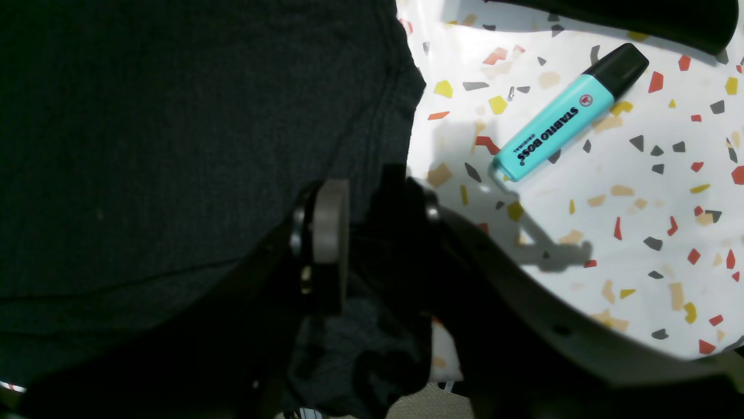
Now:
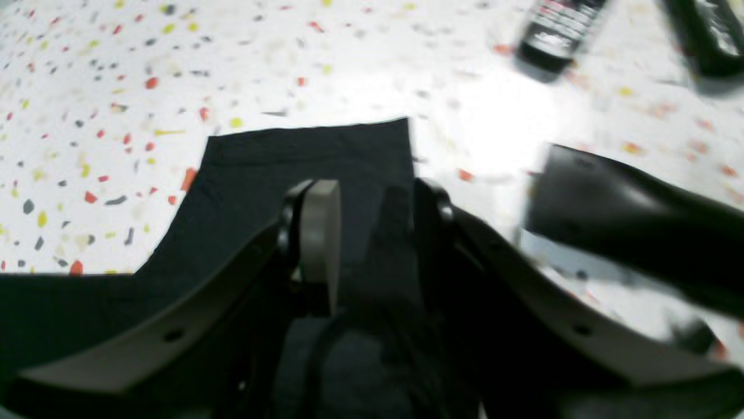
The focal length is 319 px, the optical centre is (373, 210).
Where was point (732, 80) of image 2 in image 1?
out of view
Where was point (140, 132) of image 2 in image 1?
out of view
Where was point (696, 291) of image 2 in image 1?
[614, 20]
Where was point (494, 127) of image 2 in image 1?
out of view
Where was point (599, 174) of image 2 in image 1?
out of view
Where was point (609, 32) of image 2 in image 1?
out of view
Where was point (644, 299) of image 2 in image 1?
[566, 41]
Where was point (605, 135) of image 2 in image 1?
out of view
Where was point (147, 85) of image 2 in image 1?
out of view
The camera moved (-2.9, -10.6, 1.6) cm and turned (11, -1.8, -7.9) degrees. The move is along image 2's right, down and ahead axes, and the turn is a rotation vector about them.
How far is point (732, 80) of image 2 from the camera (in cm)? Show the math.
Match in image 1: out of view, so can't triangulate
Depth ≈ 22.0 cm
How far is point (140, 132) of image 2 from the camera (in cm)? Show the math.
Match in image 1: out of view, so can't triangulate
Depth ≈ 25.8 cm
